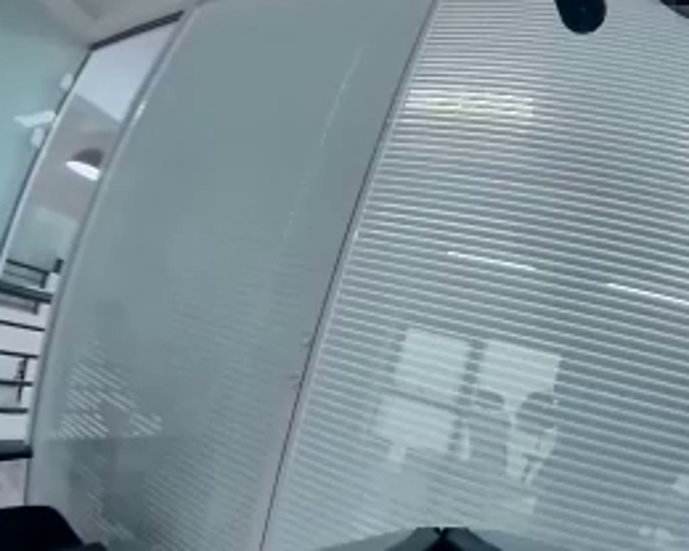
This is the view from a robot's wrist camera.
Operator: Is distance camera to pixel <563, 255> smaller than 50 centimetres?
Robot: No
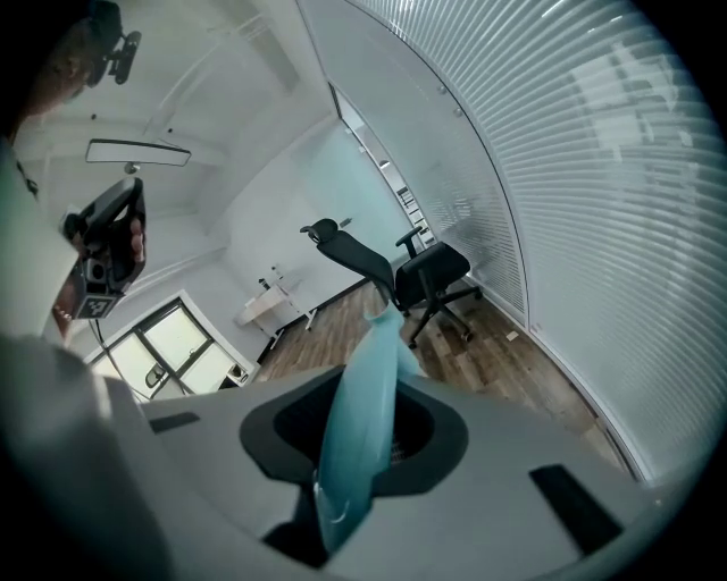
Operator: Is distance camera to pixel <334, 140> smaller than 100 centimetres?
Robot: No
